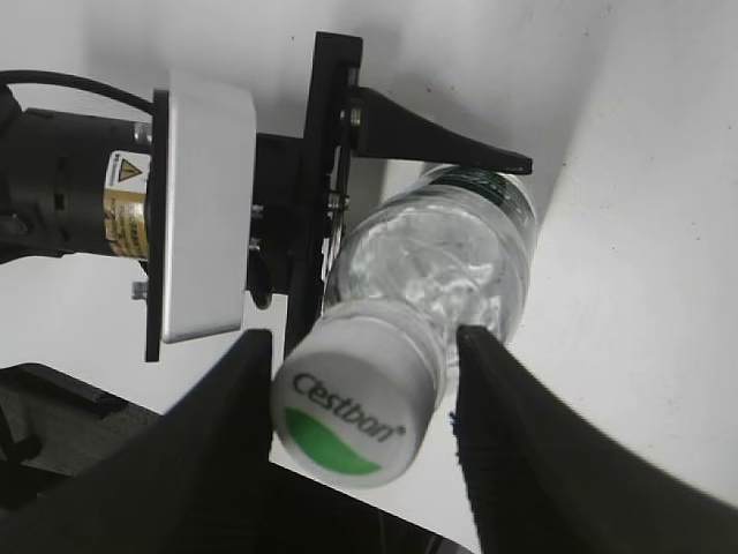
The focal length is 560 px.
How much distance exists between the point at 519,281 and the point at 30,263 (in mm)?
337

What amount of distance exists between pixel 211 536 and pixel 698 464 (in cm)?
26.6

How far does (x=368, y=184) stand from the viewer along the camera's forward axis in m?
0.279

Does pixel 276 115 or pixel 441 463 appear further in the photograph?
pixel 441 463

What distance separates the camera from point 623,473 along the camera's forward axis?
6.9 centimetres

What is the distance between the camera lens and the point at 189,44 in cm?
28.8

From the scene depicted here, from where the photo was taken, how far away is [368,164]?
276 mm

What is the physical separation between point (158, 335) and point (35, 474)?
452 millimetres

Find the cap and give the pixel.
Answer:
[355, 417]

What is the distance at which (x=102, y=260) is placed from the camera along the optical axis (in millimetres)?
353

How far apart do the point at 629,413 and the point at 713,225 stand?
9.7cm

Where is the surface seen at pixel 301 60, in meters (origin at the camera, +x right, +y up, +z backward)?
(-0.033, 0.093, -0.271)

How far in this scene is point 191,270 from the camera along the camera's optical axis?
0.499ft

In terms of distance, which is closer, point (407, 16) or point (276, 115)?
point (407, 16)

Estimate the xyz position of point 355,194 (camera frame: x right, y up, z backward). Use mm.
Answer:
(-8, 31, -284)

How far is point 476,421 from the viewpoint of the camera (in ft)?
0.333

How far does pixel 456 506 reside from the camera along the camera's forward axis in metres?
0.322

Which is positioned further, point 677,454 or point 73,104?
point 73,104
